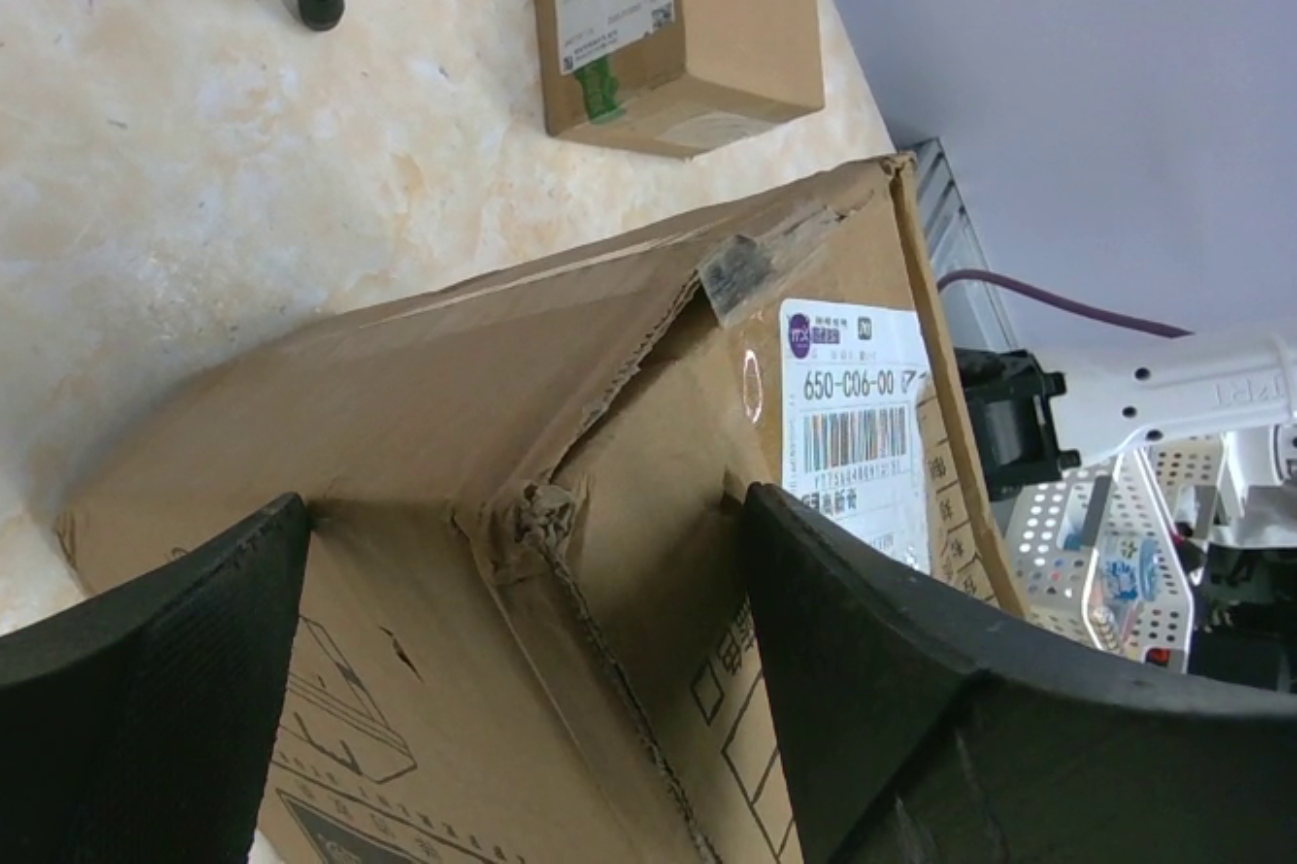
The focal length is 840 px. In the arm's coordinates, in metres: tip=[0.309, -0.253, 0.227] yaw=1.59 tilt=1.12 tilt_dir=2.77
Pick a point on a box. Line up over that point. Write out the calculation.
Box: pixel (548, 400)
Spot straight below the gripper: (528, 507)
Gap right in the image ≈ -0.011 m (measured parallel to the ground, though from here the point appears right of the landing spot)
Gap up in the image ≈ 0.016 m
Image right, in the arm's axes = (cos(yaw), sin(yaw)) = (cos(1.59), sin(1.59)) = (-0.019, 1.000)
Image up, in the arm's axes = (-sin(yaw), cos(yaw)) = (-1.000, -0.019)
Move = gap right × image right + gap up × image up = -0.011 × (-0.019, 1.000) + 0.016 × (-1.000, -0.019) = (-0.016, -0.011) m
Target = tip + move = (0.309, -0.253) + (-0.016, -0.011) = (0.293, -0.264) m
Length of the move = √((-0.016)² + (-0.011)²) = 0.019 m
Lined up before the move (within 0.02 m)? 0.019 < 0.02, so yes
